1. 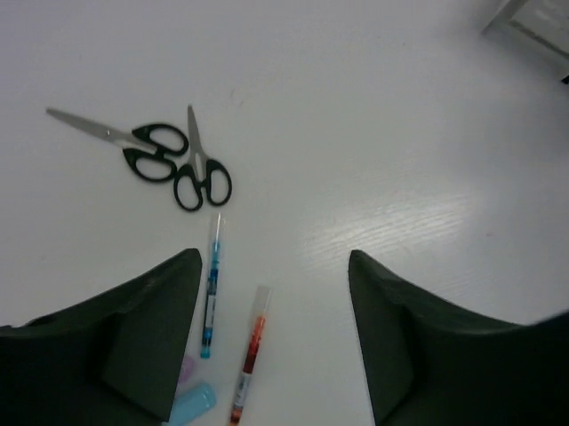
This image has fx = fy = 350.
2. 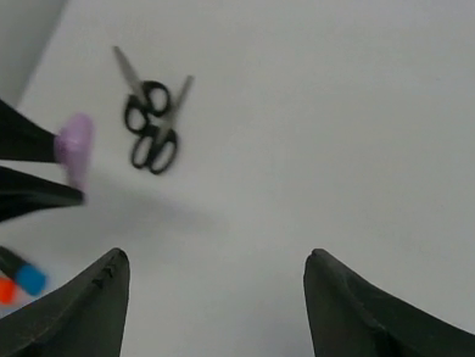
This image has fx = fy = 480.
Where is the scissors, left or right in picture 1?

left

